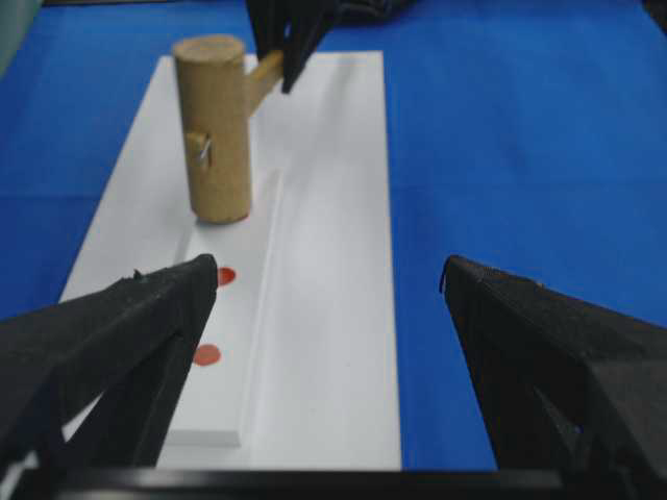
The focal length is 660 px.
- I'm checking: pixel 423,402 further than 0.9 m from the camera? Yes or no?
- no
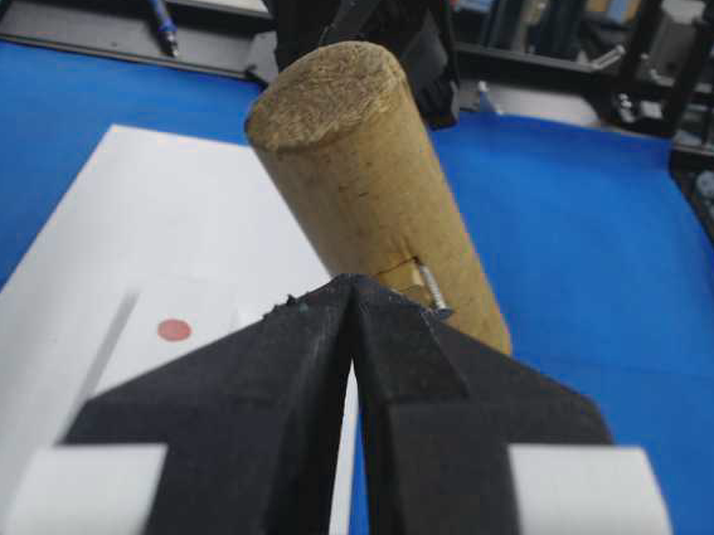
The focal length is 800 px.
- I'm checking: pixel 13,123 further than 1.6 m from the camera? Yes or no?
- no
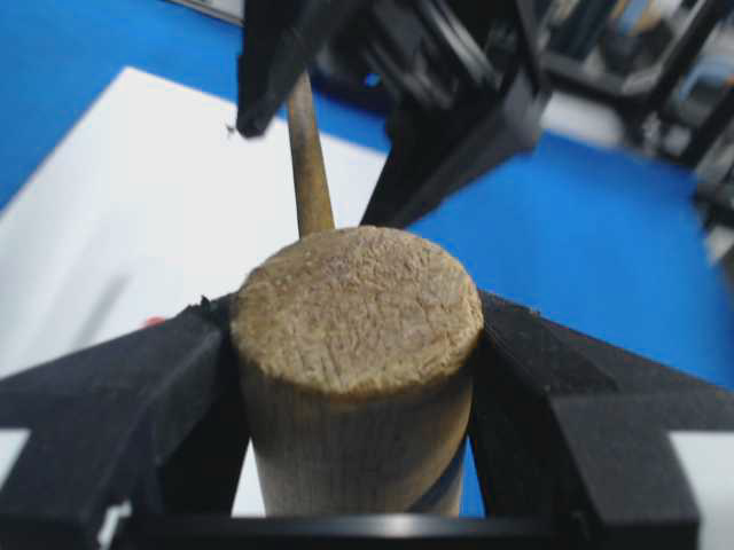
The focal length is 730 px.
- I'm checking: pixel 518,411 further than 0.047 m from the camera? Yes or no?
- yes
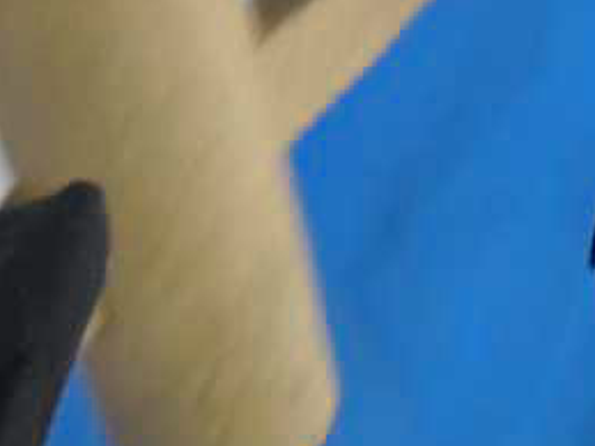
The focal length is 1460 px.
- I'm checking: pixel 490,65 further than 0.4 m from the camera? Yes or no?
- yes
